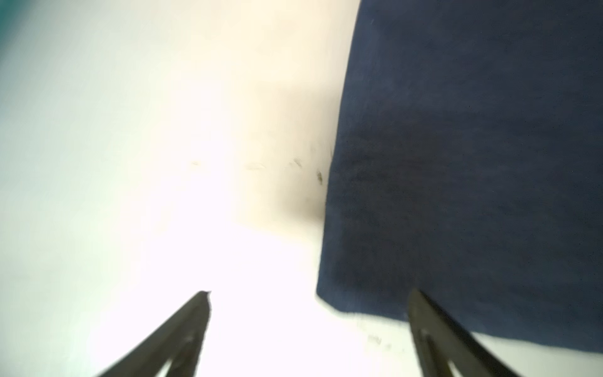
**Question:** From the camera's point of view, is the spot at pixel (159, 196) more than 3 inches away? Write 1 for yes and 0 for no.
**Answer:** 1

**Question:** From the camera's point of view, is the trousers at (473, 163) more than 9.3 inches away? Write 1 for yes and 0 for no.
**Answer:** 0

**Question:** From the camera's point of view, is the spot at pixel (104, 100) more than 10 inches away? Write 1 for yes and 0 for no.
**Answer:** 0

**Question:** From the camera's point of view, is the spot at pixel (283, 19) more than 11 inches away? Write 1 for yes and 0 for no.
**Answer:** 0

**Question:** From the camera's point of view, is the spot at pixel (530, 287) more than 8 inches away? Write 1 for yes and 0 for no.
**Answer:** 0

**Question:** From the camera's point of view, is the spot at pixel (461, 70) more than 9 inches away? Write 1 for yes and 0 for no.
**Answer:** 0

